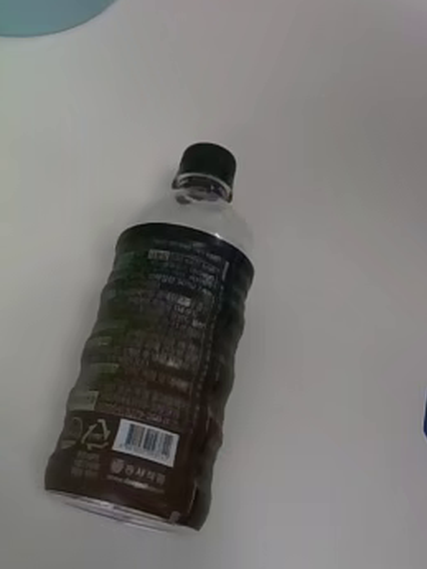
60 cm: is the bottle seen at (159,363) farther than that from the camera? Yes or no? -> No.
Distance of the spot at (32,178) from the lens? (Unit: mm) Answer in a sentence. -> Seen from the camera, the spot at (32,178) lies at a depth of 368 mm.
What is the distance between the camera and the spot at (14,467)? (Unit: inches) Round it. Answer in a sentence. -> Looking through the camera, the spot at (14,467) is about 12 in away.
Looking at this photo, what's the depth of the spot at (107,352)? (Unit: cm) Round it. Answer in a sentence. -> The camera is separated from the spot at (107,352) by 27 cm.
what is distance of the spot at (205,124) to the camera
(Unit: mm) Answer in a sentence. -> Looking through the camera, the spot at (205,124) is about 396 mm away.
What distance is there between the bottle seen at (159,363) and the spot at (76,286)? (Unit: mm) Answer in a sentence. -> The distance of the bottle seen at (159,363) from the spot at (76,286) is about 94 mm.
